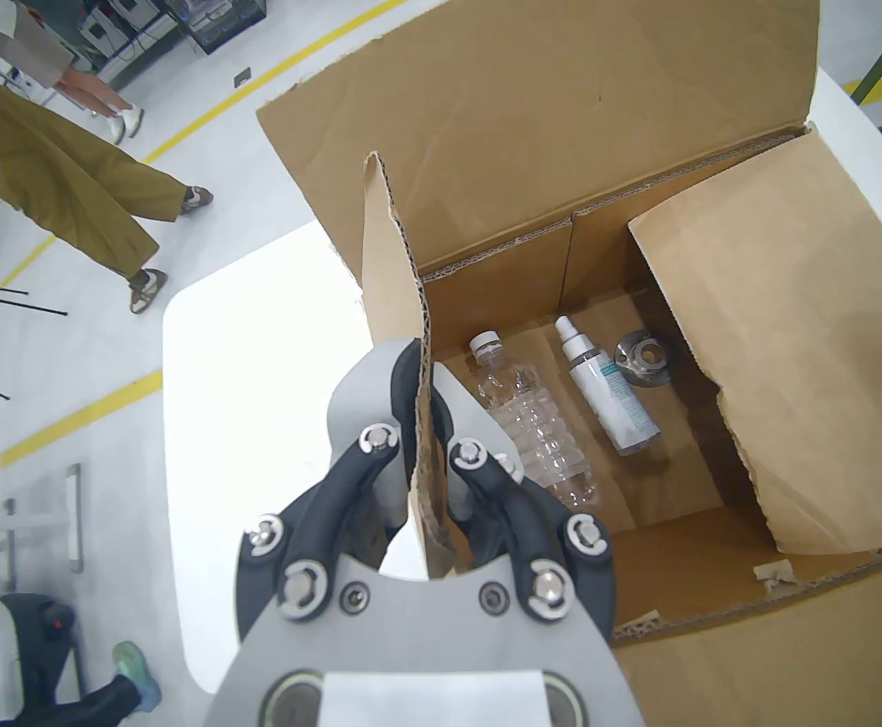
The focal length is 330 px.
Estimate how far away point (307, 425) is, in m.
0.419
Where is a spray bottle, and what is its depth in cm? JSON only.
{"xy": [610, 398], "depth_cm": 28.6}
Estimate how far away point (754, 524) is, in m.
0.209
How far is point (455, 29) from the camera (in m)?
0.153
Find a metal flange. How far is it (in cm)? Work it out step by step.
Position in the image: (644, 358)
Endpoints: (627, 335), (659, 386)
Span in the image = sqrt((659 - 627)^2 + (386 - 335)^2) = 60 px
True span: about 5.8 cm
Distance = focal length * true span / span in the image = 330 * 5.8 / 60 = 31.9 cm
